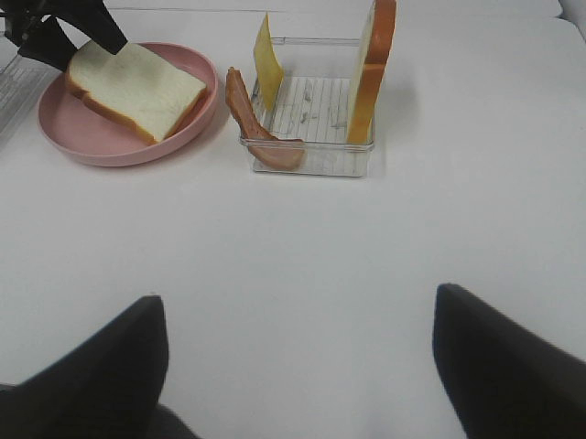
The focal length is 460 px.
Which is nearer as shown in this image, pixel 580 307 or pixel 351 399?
pixel 351 399

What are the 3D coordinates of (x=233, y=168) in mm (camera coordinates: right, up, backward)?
(-64, 37, -490)

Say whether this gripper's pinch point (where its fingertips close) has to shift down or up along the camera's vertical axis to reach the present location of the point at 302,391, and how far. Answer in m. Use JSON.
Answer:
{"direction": "down", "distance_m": 0.107}

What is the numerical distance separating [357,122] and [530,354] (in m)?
0.397

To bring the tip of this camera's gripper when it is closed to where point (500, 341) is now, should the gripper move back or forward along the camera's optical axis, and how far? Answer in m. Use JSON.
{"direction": "back", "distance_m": 0.032}

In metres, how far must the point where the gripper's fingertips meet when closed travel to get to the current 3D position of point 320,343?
0.254

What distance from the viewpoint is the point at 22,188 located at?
481 mm

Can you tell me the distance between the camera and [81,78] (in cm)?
48.8

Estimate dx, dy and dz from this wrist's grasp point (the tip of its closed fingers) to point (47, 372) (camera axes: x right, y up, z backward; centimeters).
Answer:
(-4.4, 0.1, 3.8)

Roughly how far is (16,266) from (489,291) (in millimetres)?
416

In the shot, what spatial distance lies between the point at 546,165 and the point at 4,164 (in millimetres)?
576

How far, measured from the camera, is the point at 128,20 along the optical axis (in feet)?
2.277

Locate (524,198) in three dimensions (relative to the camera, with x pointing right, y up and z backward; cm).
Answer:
(22.4, 0.4, -44.7)

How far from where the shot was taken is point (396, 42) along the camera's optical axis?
63.1cm

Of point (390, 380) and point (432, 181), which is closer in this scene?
point (390, 380)

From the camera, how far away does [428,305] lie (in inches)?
14.86

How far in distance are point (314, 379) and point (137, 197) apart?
255 millimetres

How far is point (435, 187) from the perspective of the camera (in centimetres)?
46.1

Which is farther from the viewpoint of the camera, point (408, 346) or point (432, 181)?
point (432, 181)

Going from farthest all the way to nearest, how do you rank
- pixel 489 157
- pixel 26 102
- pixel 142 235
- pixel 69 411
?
pixel 26 102, pixel 489 157, pixel 142 235, pixel 69 411

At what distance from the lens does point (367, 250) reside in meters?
0.415

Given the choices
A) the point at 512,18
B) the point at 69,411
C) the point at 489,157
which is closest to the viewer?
the point at 69,411

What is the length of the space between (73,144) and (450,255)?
16.17 inches

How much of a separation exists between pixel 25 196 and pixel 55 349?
0.185 m

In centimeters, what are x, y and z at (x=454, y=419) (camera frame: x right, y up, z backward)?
(11.2, -15.0, -32.1)

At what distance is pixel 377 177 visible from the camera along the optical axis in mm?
472

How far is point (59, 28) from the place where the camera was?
18.79 inches
